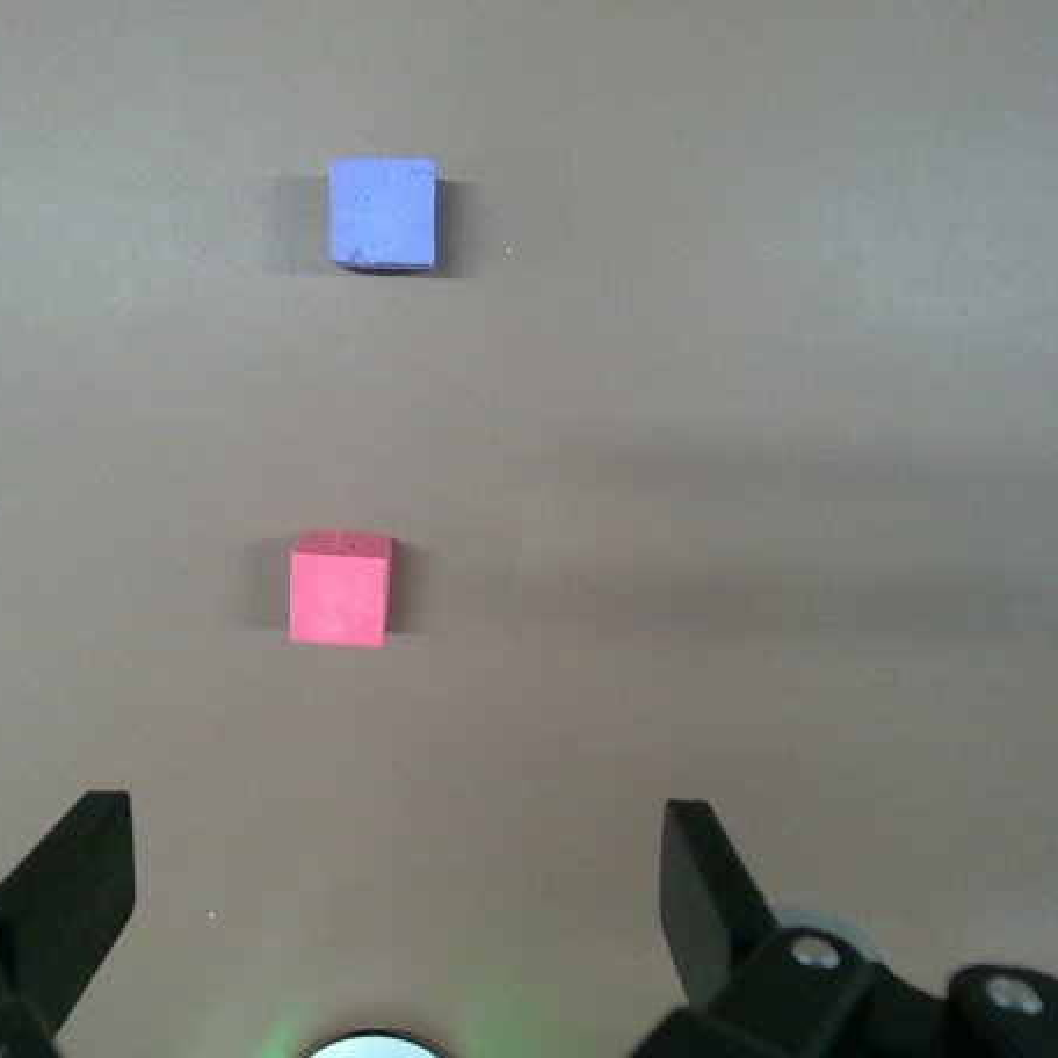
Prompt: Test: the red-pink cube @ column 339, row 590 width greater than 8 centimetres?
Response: no

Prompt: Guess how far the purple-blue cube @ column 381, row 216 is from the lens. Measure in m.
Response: about 0.525 metres

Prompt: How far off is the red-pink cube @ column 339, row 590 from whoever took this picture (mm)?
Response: about 571 millimetres

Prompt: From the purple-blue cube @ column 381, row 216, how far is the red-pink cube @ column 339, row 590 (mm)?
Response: about 229 millimetres

